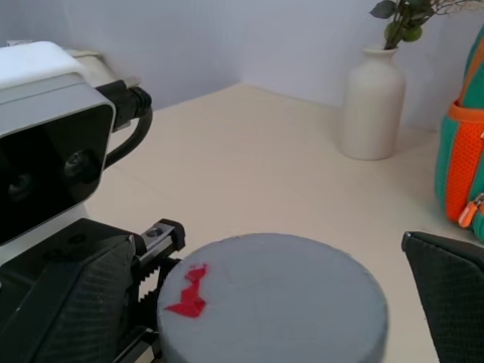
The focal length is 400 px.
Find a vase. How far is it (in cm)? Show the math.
Position in the image: (374, 105)
Edges: (363, 160), (382, 47)
Size in pixels = sqrt((382 - 363)^2 + (160 - 47)^2) = 115 px
Actual size ≈ 13.8 cm
Distance from the camera = focal length * actual size / size in pixels = 400 * 13.8 / 115 = 48.0 cm
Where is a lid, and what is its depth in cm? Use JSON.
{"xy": [274, 321], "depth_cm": 7.6}
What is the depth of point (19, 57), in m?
0.100
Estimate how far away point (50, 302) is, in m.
0.065
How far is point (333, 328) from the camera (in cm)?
7.4
